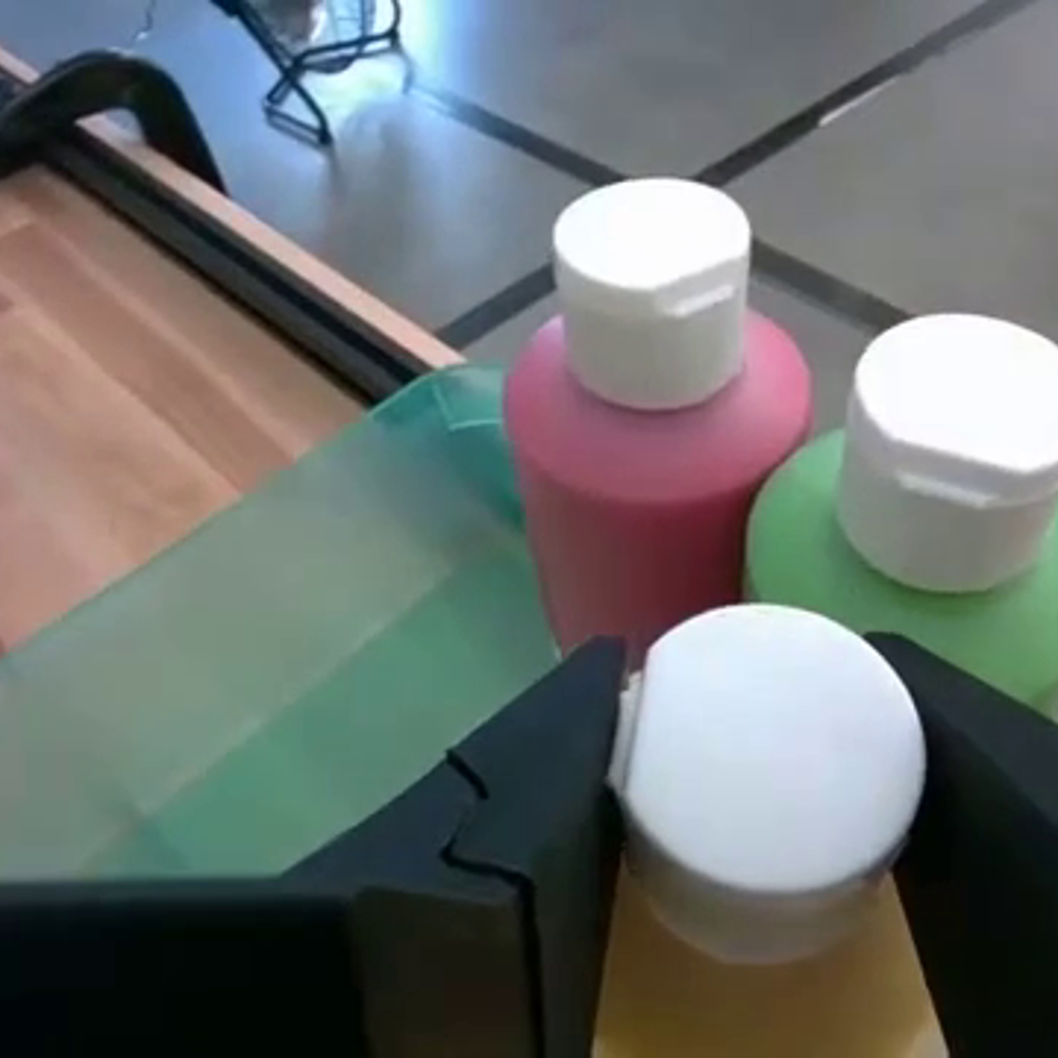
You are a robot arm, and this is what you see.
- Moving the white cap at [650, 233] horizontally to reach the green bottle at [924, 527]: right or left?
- Right.
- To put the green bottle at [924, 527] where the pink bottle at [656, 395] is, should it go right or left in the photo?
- Left.
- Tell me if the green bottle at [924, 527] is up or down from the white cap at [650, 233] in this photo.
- Down.
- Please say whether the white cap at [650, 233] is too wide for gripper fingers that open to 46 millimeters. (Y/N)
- N.
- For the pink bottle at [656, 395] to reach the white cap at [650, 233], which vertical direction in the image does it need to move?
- Up.
